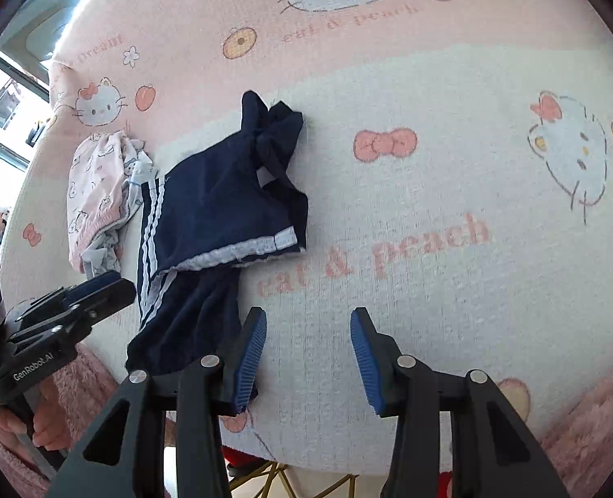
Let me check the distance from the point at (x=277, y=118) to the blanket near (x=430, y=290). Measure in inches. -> approximately 8.7 in
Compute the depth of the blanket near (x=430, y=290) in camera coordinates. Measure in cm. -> approximately 15.7 cm
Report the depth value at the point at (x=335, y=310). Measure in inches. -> approximately 7.1 in
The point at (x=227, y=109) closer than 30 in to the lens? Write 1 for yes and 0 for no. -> 1
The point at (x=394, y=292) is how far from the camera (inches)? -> approximately 6.6 in
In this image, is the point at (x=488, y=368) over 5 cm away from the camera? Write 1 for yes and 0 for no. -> 1
